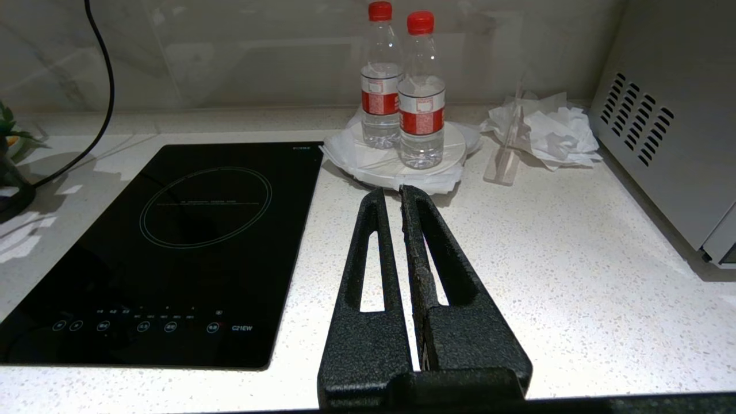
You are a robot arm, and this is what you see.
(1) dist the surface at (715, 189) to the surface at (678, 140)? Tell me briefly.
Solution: About 7.8cm.
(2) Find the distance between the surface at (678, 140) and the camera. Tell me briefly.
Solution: The surface at (678, 140) sits about 44.1cm away.
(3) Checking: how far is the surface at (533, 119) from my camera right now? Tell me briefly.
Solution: 60.5cm.
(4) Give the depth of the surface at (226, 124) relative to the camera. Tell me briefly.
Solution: I'd estimate 72.3cm.
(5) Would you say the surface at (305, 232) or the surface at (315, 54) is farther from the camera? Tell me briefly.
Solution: The surface at (315, 54), it's more distant.
